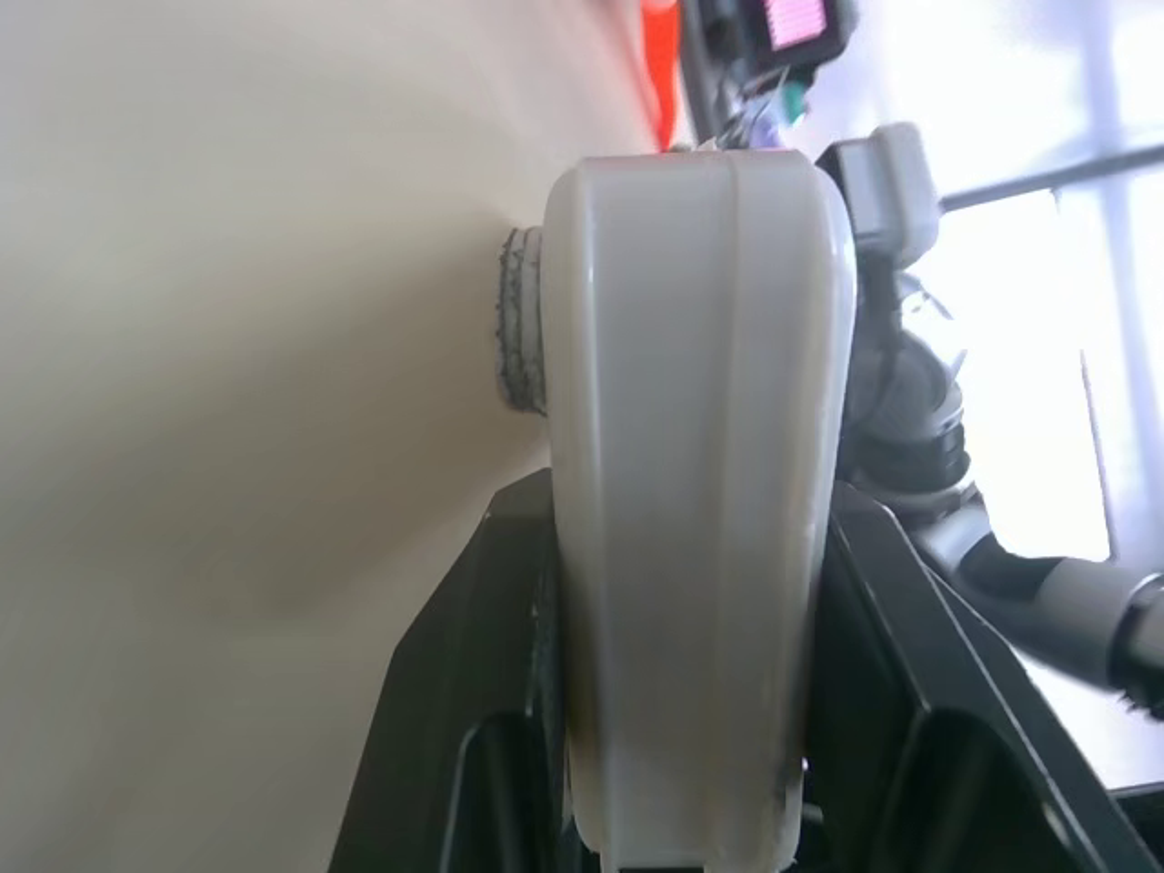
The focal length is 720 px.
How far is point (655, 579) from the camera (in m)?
0.06
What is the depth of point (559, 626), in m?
0.07
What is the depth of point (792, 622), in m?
0.07
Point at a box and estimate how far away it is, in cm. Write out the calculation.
Location: (701, 457)
Endpoints: (555, 511), (828, 511)
Size in pixels = 828 - 555 = 273 px
Actual size ~ 2.4 cm
Distance = focal length * actual size / size in pixels = 720 * 2.4 / 273 = 6.3 cm
